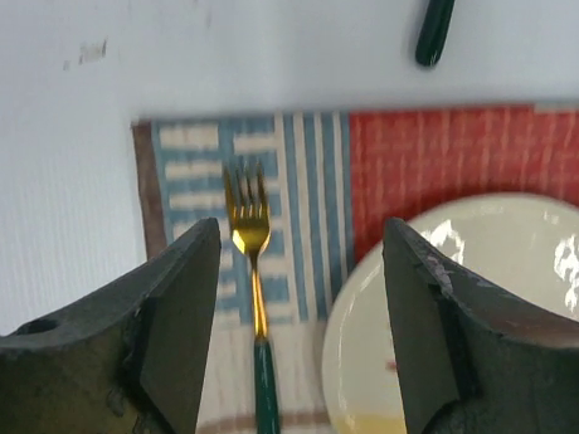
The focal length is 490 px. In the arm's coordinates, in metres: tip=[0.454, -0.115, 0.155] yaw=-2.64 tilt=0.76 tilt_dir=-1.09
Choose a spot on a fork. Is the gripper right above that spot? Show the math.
Fork: pixel (247, 206)
Spot straight below the gripper: (298, 171)
Offset right in the image ≈ -0.030 m
Offset up in the image ≈ -0.020 m
Image right, in the arm's axes = (cos(yaw), sin(yaw)) = (cos(-2.64), sin(-2.64)) = (-0.877, -0.481)
Image up, in the arm's axes = (-sin(yaw), cos(yaw)) = (0.481, -0.877)
Move = offset right × image right + offset up × image up = -0.030 × (-0.877, -0.481) + (-0.020) × (0.481, -0.877) = (0.017, 0.032) m
New position = tip + move = (0.454, -0.115) + (0.017, 0.032) = (0.471, -0.083) m
Length of the move = √(0.017² + 0.032²) = 0.036 m
Lined up (within 0.02 m)? 0.036 ≥ 0.02, so no
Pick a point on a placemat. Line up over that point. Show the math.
Placemat: pixel (342, 171)
Spot straight below the gripper: (298, 171)
Offset right in the image ≈ 0.025 m
Offset up in the image ≈ 0.000 m
Image right, in the arm's axes = (cos(yaw), sin(yaw)) = (cos(-2.64), sin(-2.64)) = (-0.877, -0.481)
Image up, in the arm's axes = (-sin(yaw), cos(yaw)) = (0.481, -0.877)
Move = offset right × image right + offset up × image up = 0.025 × (-0.877, -0.481) + 0.000 × (0.481, -0.877) = (-0.022, -0.012) m
New position = tip + move = (0.454, -0.115) + (-0.022, -0.012) = (0.432, -0.127) m
Length of the move = √((-0.022)² + (-0.012)²) = 0.025 m
Lined up before moving (within 0.02 m)? 0.025 ≥ 0.02, so no
